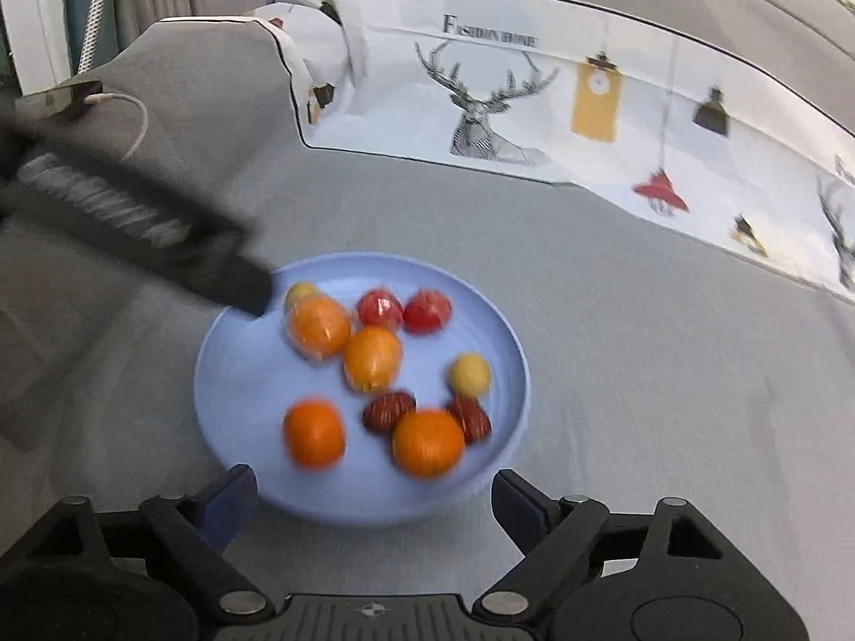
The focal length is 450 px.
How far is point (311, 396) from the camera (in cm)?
26.9
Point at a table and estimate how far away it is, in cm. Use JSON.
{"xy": [646, 340], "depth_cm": 30.6}
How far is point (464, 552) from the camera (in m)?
0.212
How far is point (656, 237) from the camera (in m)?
0.397
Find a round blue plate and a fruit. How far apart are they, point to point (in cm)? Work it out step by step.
Round blue plate: pixel (237, 387), depth: about 26.8 cm
Fruit: pixel (372, 357), depth: about 25.8 cm
Difference in the image plane: about 8.6 cm
Depth difference = 26.8 - 25.8 = 1.0 cm
Distance = sqrt(difference in the image plane^2 + depth difference^2) = sqrt(8.6^2 + 1.0^2) = 8.7 cm
